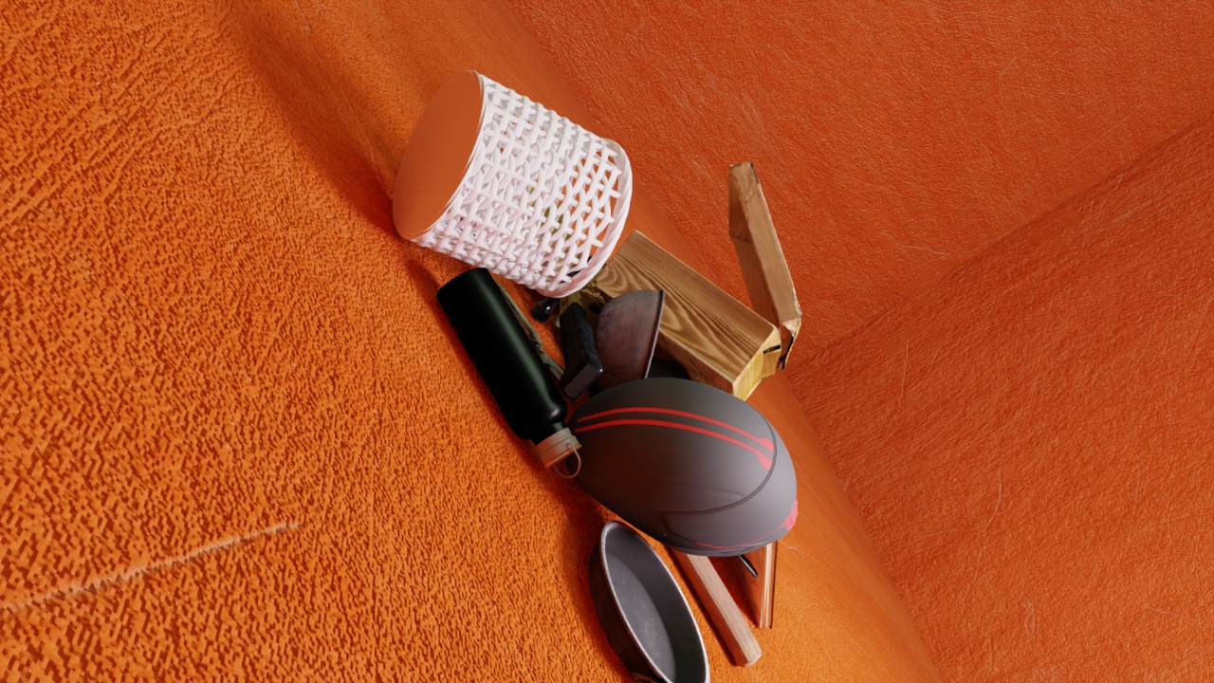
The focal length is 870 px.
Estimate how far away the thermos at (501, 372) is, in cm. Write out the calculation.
Opposite edges: (460, 274), (576, 476)
Actual size parallel to the image plane ≈ 23.7 cm
Apparent size = √((576 - 460)² + (476 - 274)²) = 233 px
Distance from the camera = focal length × actual size / apparent size = 870 × 23.7 / 233 = 88.5 cm
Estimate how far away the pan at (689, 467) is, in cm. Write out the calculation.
Opposite edges: (577, 474), (781, 474)
Actual size parallel to the image plane ≈ 26.0 cm
Apparent size = 781 - 577 = 204 px
Distance from the camera = focal length × actual size / apparent size = 870 × 26.0 / 204 = 110.9 cm
